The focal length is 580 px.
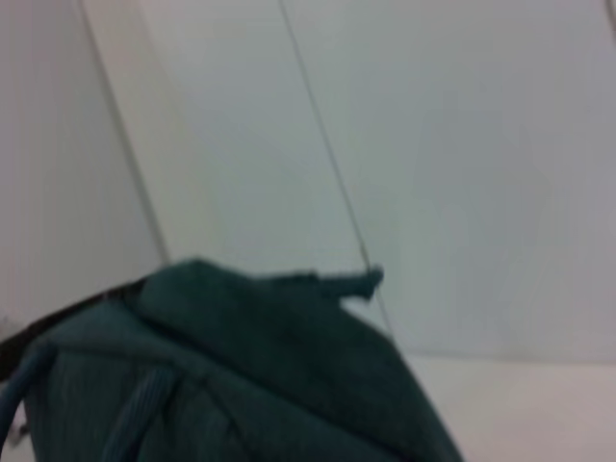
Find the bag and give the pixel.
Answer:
(250, 386)

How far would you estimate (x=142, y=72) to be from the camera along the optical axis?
119.6 cm

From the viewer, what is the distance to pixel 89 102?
146.9 centimetres

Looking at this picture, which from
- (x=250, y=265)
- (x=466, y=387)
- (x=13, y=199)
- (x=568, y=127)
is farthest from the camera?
(x=13, y=199)

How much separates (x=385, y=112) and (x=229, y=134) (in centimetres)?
38.2

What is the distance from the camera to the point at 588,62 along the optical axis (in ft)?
1.543

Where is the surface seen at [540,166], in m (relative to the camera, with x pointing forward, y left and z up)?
(0.532, -0.205, 0.060)

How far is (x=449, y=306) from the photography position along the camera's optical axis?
26.74 inches

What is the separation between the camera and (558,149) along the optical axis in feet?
1.684

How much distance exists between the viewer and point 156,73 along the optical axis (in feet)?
3.749

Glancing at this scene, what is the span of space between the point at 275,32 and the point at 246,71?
10.5 cm

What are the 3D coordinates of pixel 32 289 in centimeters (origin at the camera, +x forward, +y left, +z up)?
(142.5, 68.4, -13.6)

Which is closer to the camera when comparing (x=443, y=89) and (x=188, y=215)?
(x=443, y=89)

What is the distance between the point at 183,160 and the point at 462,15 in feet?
2.407

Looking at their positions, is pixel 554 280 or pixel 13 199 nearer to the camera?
pixel 554 280

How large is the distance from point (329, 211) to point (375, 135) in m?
0.156

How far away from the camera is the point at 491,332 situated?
640 mm

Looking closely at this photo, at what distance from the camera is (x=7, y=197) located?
1.405m
